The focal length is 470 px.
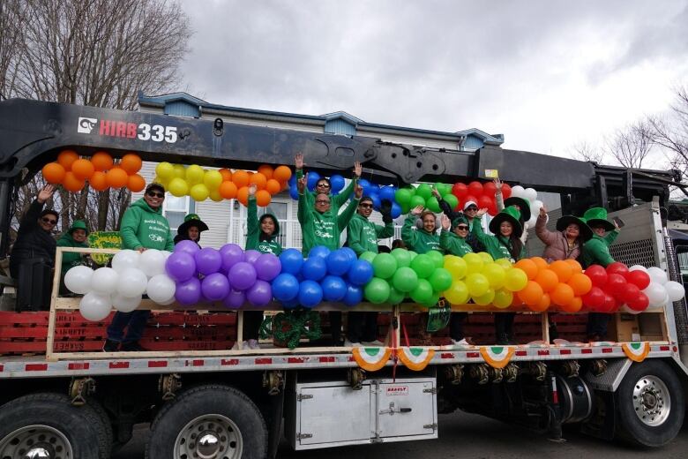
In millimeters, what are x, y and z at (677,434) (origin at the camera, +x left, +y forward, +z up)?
(-4445, 6250, -2730)

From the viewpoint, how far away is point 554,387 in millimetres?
5391

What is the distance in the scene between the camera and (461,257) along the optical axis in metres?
5.31

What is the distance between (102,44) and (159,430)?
12660 mm

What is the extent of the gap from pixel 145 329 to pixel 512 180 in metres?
4.63

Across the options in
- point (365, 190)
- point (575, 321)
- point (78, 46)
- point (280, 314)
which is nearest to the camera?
point (280, 314)

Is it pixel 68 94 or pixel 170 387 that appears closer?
pixel 170 387

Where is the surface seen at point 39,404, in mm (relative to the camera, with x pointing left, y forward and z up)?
(2400, 3697, -1379)

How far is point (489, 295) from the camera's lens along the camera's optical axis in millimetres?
4859

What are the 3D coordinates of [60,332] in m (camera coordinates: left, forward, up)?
(2.69, 4.46, -0.98)

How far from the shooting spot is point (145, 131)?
4555mm

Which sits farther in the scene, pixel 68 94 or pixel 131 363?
pixel 68 94

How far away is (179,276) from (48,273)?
5.39 ft

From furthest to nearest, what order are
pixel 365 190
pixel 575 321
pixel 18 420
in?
pixel 575 321, pixel 365 190, pixel 18 420

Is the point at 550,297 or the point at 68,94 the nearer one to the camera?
the point at 550,297

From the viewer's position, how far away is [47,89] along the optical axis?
12.5 m

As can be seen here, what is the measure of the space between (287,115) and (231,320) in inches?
478

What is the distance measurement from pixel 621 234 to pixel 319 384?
15.2ft

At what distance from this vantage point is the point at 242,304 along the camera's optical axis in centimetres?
419

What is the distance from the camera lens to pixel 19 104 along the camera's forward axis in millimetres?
4180

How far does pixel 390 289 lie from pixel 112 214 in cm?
1548

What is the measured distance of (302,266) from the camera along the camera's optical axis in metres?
4.32

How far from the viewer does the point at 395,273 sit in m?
4.52
